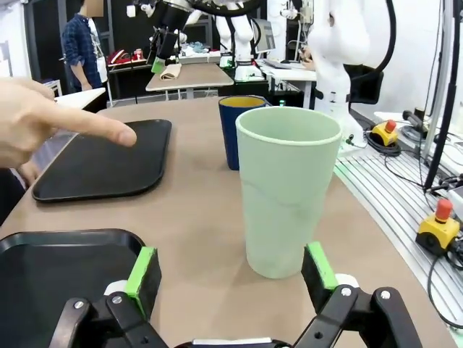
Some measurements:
- Tell me the distance between the camera and the mug at pixel (229, 138). I need it in centimetres.
= 42.9
- Jaw opening for the tumbler at pixel (286, 197), in centimetres?
= 7.2
- What's the depth of the tumbler at pixel (286, 197) in this frame, in centimetres?
= 19.8
